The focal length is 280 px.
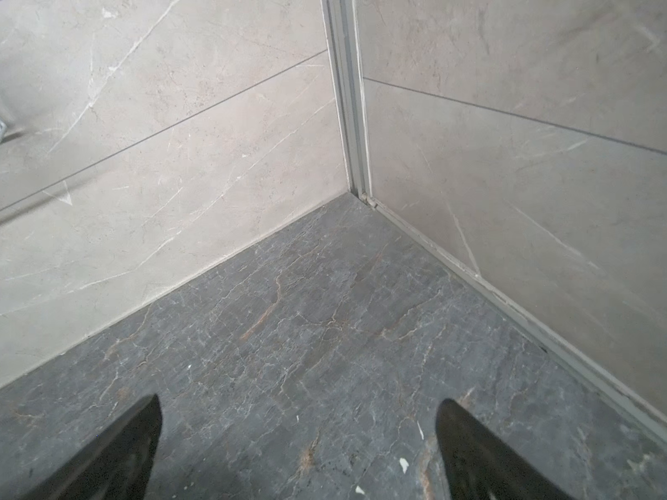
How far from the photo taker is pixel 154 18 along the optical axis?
1.013 ft

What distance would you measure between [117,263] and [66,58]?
0.274m

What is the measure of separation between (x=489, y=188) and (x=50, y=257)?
2.010ft

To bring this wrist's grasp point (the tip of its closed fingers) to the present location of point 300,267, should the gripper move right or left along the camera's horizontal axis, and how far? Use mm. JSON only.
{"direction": "left", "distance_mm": 45}

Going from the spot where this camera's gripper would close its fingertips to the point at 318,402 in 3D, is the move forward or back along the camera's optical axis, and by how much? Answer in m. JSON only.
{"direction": "forward", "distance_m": 0.228}

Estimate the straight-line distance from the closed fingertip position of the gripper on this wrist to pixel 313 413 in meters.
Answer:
0.253

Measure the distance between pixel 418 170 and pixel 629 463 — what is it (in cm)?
35.3

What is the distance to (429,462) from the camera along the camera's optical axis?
0.901ft

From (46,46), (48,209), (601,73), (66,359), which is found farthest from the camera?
(66,359)

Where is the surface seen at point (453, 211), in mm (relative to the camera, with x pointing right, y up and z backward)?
(170, 52, -430)

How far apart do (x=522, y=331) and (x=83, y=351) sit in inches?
24.99

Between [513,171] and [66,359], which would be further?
[66,359]

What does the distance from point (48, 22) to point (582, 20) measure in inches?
19.04

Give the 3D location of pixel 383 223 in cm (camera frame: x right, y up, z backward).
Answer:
(8.0, 4.1, -48.9)

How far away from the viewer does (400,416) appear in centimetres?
30.2

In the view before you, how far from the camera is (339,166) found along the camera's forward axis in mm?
556

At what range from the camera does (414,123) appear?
0.409 meters

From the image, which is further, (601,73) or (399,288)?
(399,288)

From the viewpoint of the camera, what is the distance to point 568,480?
0.844ft

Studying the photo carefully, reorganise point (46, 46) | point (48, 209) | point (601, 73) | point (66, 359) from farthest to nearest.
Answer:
1. point (66, 359)
2. point (48, 209)
3. point (46, 46)
4. point (601, 73)

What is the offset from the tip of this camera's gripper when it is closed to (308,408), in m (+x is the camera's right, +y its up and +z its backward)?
(-0.017, -0.119, -0.226)

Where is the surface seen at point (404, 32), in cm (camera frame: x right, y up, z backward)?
(8.3, 24.5, -35.1)

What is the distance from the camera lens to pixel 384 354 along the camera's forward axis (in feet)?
1.136

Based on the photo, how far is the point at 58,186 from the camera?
336mm

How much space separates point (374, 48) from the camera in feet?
1.324

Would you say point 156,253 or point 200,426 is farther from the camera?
point 156,253

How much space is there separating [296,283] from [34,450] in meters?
0.412
